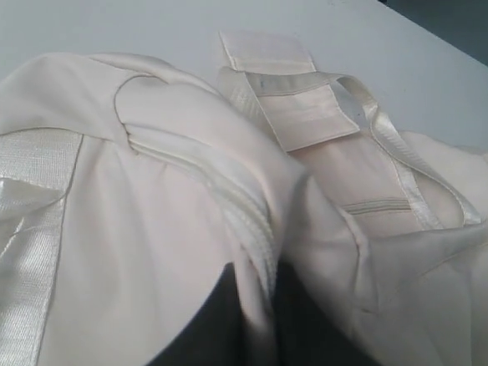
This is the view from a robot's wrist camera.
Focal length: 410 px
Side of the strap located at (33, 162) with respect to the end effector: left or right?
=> left
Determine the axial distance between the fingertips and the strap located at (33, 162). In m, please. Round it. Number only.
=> 0.09
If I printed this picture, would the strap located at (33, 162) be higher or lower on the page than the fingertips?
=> higher
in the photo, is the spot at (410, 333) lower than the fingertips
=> yes
